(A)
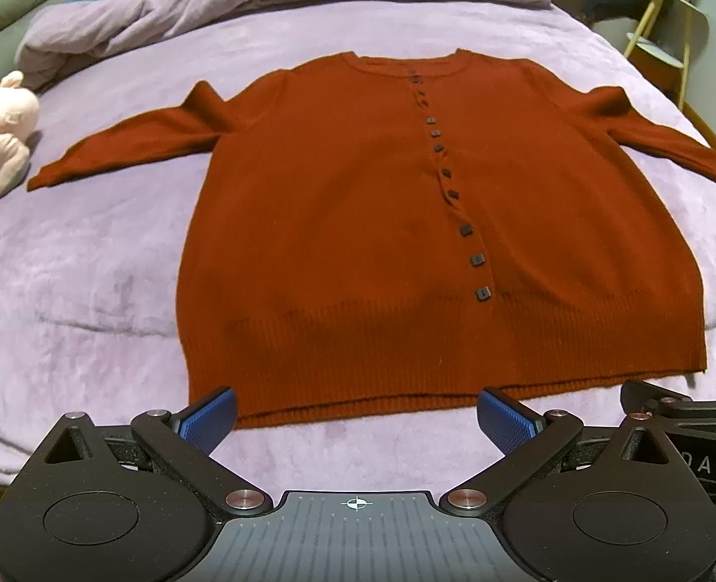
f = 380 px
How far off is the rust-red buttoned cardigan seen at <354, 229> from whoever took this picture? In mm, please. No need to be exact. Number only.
295
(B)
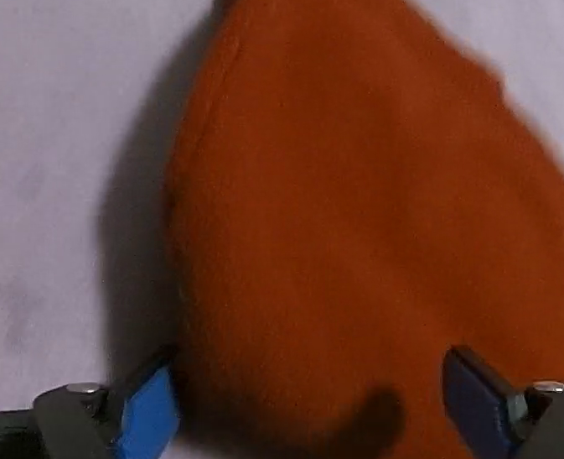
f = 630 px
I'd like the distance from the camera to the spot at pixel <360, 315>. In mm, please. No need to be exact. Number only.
172
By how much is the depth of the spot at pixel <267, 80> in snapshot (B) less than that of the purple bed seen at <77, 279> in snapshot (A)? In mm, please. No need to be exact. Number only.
115
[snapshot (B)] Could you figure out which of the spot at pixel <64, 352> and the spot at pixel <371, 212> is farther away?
spot at pixel <371, 212>
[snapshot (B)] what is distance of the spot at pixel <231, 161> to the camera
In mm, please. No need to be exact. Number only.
164
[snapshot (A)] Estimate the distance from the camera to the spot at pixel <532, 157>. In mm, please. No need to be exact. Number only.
343
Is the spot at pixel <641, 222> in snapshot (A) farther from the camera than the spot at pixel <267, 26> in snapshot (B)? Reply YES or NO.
YES
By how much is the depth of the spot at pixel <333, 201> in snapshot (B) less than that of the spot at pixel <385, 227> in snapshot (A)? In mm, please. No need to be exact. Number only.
110
